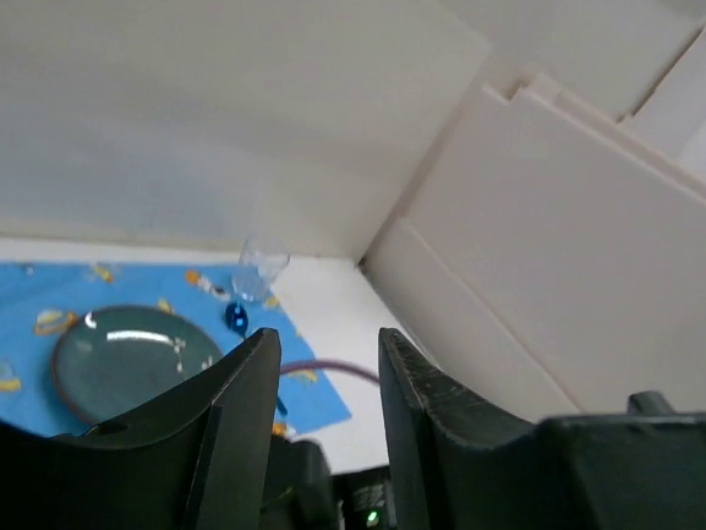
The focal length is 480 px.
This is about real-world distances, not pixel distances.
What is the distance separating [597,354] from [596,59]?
0.742 meters

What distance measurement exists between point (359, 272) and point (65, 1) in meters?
0.758

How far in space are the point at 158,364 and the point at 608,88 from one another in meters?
1.289

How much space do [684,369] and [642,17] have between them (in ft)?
2.847

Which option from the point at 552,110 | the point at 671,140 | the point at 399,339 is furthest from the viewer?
the point at 671,140

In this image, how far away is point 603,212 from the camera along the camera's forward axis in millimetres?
825

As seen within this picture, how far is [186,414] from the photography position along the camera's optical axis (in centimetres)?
7.9

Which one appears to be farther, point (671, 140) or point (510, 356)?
point (671, 140)

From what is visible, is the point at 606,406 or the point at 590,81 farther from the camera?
the point at 590,81

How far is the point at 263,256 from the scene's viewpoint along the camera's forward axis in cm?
89.2

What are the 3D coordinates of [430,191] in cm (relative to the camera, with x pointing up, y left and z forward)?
(16.3, -17.1, 107.8)

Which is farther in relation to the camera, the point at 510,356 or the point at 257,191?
the point at 510,356

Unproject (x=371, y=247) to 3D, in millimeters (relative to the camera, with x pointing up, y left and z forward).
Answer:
(41, -45, 1192)

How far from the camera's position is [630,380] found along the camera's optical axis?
786 millimetres

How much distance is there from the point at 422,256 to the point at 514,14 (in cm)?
50.4

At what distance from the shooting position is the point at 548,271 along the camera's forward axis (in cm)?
88.8

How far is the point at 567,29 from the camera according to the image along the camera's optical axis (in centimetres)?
102.9

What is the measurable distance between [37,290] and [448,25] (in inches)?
30.38

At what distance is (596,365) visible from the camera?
2.704 feet

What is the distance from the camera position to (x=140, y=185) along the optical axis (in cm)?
72.7

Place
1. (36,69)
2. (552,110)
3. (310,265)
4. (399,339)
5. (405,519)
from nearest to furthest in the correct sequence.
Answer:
1. (405,519)
2. (399,339)
3. (36,69)
4. (552,110)
5. (310,265)

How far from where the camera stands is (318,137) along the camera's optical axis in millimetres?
857

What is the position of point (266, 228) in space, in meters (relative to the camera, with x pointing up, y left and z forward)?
(0.071, 0.171, 0.940)
